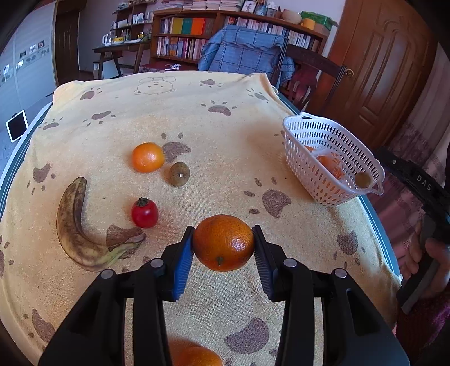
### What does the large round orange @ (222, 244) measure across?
Around 3.8 cm, I'd say.

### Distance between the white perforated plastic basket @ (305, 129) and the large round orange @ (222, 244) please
The distance is about 26.7 cm.

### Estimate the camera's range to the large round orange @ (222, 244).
9.6 cm from the camera.

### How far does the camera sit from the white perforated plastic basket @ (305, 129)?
Estimated at 27.4 cm.

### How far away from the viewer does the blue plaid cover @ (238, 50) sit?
Maybe 88.8 cm.

